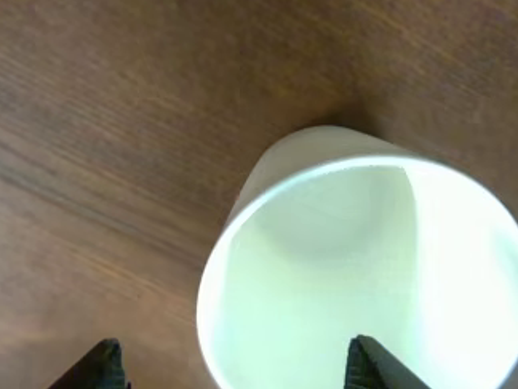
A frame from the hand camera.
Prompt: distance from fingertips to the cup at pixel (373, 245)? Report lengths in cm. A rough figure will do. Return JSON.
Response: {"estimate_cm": 11}

